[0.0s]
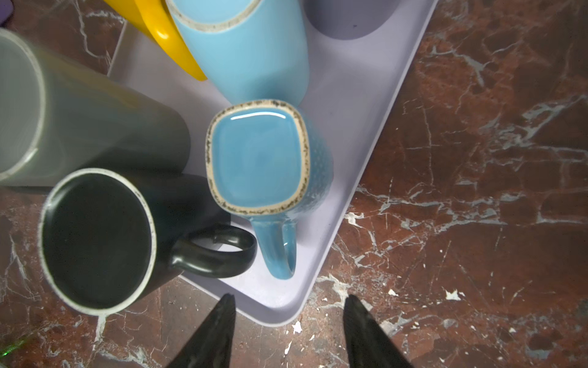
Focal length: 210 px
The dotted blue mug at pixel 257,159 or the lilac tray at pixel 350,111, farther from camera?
The lilac tray.
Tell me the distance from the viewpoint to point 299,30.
132 millimeters.
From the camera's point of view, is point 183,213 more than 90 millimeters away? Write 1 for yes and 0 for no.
1
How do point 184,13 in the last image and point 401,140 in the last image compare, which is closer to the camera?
Point 184,13 in the last image.
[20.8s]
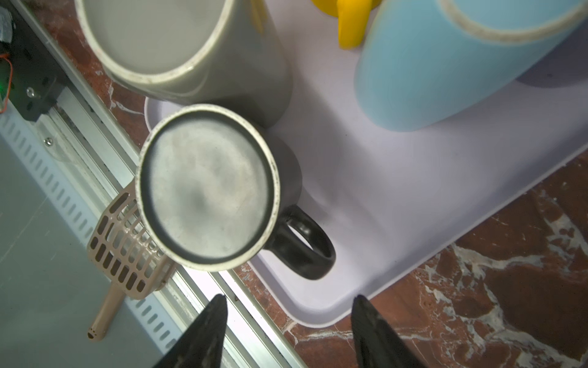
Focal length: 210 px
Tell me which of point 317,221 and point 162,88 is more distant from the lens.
Point 317,221.
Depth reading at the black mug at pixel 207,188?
111 millimeters.
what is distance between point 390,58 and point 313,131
85 millimeters.
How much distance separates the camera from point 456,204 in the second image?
169 millimeters.
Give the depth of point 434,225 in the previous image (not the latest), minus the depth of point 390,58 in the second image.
74 millimeters.
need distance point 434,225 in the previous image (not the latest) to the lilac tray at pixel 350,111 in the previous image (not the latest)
121 millimeters.
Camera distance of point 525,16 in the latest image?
69 millimeters.
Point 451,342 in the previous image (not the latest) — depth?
182 millimeters.
